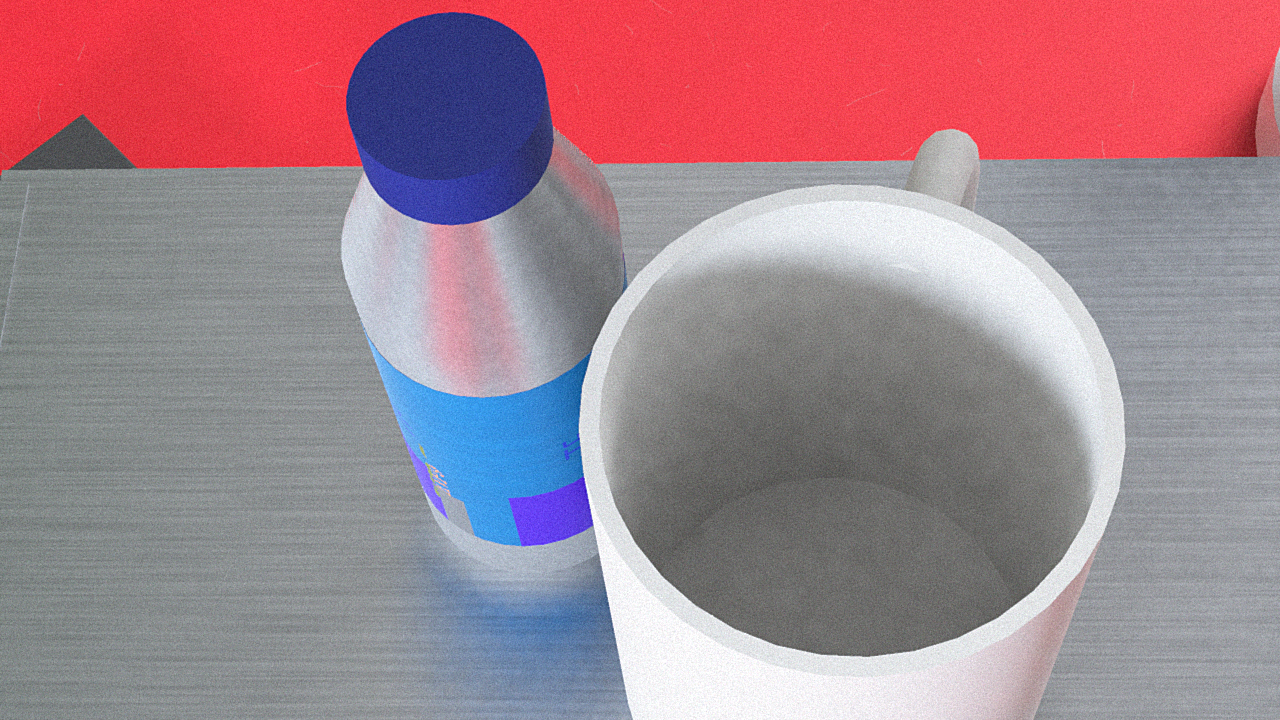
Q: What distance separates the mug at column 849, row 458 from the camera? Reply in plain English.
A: The mug at column 849, row 458 is at a depth of 418mm.
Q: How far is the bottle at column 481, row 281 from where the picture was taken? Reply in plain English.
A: From where the picture was taken, the bottle at column 481, row 281 is about 330mm away.
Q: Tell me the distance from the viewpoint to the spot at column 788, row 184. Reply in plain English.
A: Seen from the camera, the spot at column 788, row 184 lies at a depth of 464mm.
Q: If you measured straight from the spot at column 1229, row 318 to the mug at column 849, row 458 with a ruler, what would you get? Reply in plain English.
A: Measured in 3D, the distance from the spot at column 1229, row 318 to the mug at column 849, row 458 is 91mm.
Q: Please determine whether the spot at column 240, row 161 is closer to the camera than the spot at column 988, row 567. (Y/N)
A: N
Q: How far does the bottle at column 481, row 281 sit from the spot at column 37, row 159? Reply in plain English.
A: The distance separating the spot at column 37, row 159 and the bottle at column 481, row 281 is roughly 395mm.
